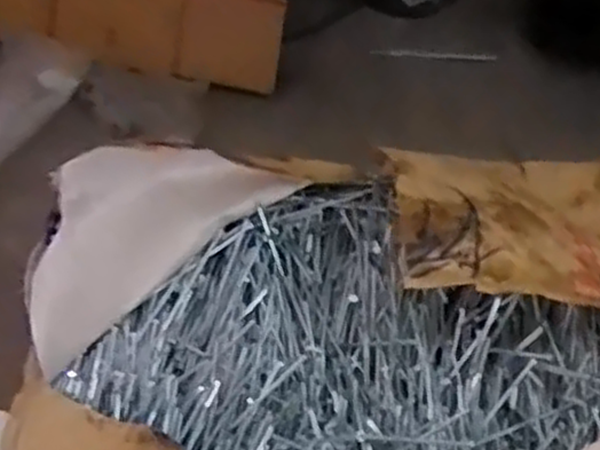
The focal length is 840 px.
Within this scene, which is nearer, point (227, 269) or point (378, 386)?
point (378, 386)

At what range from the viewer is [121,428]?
2.423 ft

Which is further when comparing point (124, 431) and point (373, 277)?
point (373, 277)

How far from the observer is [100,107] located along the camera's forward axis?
1102 mm

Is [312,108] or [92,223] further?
[312,108]

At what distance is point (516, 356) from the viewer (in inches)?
30.11

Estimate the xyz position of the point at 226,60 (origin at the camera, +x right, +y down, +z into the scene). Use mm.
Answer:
(-96, -213, 1109)

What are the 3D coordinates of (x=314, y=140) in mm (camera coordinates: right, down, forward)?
(20, -114, 1149)

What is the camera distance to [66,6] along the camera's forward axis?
109.8 cm

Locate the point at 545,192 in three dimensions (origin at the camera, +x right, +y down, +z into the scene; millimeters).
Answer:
(268, -34, 911)

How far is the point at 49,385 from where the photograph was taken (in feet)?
2.700

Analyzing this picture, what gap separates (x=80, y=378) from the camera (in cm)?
80.5

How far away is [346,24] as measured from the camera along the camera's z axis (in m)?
1.243

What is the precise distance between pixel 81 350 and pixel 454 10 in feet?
2.583

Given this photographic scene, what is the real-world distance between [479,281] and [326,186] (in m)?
0.255

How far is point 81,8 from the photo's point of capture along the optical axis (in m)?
1.093

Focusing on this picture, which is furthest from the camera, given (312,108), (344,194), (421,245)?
(312,108)

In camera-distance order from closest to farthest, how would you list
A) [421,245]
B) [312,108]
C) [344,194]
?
1. [421,245]
2. [344,194]
3. [312,108]

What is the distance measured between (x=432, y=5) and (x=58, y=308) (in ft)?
2.560

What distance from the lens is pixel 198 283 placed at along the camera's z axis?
0.845 meters

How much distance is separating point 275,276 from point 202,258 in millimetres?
83

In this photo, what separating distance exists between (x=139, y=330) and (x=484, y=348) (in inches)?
13.11

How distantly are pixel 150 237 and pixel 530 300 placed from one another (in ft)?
1.231
